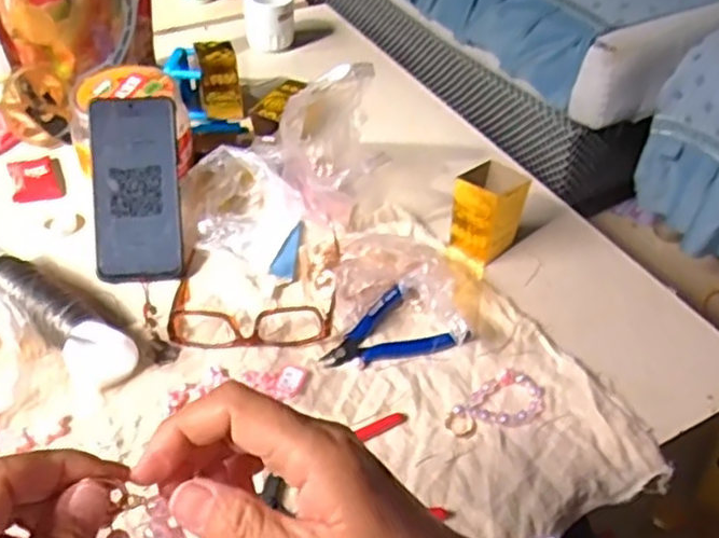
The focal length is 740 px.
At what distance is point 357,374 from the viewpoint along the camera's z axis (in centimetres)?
57.9

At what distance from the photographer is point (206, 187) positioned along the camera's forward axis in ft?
2.242

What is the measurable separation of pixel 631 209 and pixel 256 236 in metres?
1.054

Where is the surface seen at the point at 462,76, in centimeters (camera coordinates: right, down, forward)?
(20.5, -38.3, 145.9)

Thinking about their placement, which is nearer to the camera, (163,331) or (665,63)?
(163,331)

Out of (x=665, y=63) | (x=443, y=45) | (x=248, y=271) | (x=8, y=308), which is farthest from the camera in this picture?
(x=443, y=45)

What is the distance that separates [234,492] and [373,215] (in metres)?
0.457

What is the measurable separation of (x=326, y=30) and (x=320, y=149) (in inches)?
12.50

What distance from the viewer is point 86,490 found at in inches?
10.65

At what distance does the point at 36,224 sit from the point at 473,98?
0.983m

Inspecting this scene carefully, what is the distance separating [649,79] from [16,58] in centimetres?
93.1

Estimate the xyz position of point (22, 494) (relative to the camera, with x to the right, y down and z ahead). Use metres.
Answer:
(-0.117, 0.078, 0.255)

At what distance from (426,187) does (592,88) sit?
0.570 m

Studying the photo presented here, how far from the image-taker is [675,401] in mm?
580

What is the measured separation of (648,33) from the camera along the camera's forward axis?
1.114 m

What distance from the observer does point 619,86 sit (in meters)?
1.165

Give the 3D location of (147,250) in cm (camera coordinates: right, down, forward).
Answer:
(-18.5, -1.6, 64.1)

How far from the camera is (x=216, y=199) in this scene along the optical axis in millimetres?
684

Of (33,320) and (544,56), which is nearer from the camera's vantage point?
(33,320)

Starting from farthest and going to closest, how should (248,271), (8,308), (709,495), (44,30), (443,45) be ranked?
(443,45) → (709,495) → (44,30) → (248,271) → (8,308)

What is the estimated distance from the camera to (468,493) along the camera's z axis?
0.508 metres

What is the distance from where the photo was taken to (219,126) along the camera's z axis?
80.7 cm

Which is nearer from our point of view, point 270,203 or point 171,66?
point 270,203
